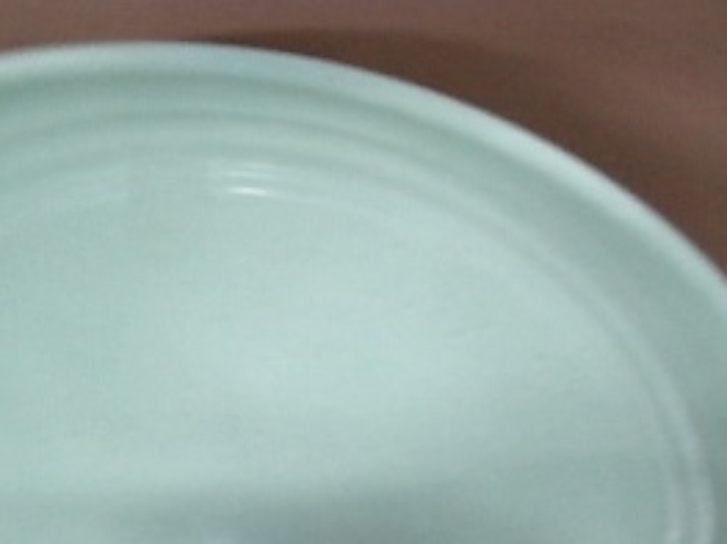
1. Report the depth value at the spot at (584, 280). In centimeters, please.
15.6 centimeters
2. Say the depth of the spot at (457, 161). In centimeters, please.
14.6 centimeters
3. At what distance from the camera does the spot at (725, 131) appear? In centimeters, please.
15.3 centimeters
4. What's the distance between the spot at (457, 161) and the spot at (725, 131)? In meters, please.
0.040 meters
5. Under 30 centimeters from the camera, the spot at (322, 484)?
yes
